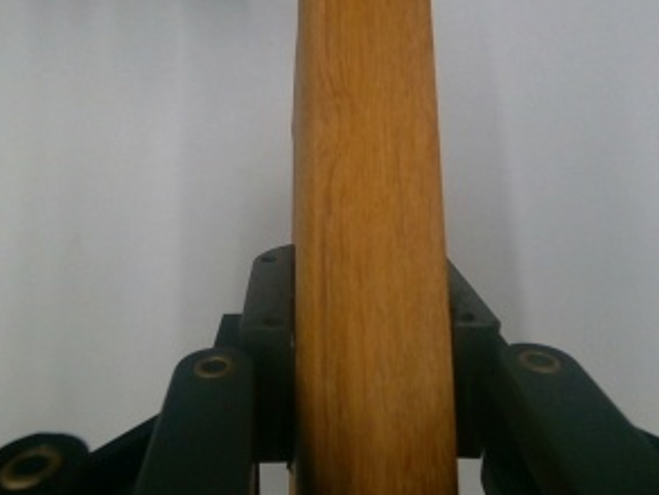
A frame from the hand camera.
Camera-to-spot at [314, 482] range in centimetres?
6.7 centimeters
For this image, determine the depth of the spot at [414, 414]. I need it in centimetres.
6.8 centimeters
Which is further off, the spot at [192, 222] or the spot at [511, 455]?
The spot at [192, 222]
Please estimate how far the spot at [23, 412] lies from the spot at [192, 222]. I need it in centimetres.
11.9 centimeters
